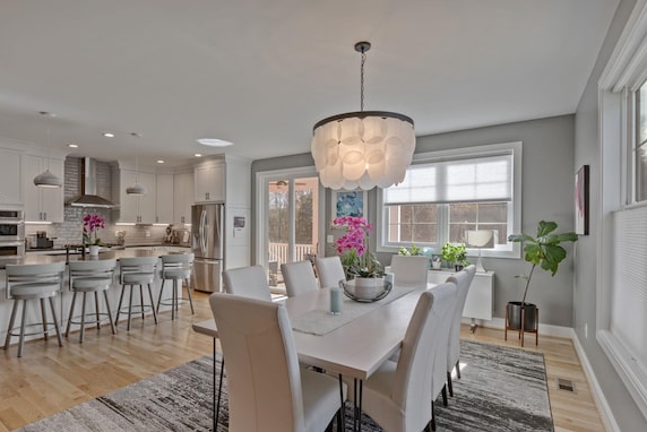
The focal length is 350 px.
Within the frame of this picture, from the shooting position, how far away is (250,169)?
682 cm

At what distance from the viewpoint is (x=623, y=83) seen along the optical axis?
7.44ft

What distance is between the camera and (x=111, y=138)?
16.9 ft

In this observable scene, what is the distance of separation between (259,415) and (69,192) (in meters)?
6.84

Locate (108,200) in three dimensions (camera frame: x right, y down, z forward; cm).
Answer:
(-417, -29, 663)

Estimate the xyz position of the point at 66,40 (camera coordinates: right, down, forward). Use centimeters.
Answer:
(-180, -123, 243)

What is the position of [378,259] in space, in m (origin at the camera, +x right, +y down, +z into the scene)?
(0.82, 0.66, 5.25)

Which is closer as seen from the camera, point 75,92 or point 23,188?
point 75,92

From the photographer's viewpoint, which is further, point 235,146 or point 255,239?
point 255,239

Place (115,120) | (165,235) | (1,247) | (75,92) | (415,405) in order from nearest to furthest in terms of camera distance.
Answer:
(415,405) < (75,92) < (115,120) < (1,247) < (165,235)

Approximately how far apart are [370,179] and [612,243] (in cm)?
172

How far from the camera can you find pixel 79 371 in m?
2.95

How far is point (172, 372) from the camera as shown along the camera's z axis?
9.74 ft

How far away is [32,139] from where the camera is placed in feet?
17.0

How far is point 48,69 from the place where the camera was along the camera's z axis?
285cm

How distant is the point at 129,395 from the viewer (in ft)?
8.38

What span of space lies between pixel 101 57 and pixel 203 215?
4.09m

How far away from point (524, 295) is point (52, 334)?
17.6 ft

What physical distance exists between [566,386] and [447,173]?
2808mm

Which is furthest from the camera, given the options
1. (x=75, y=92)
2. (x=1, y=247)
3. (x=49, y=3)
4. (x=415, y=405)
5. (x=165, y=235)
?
(x=165, y=235)

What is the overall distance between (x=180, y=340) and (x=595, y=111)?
4.45 metres

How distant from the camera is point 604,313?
7.98 ft
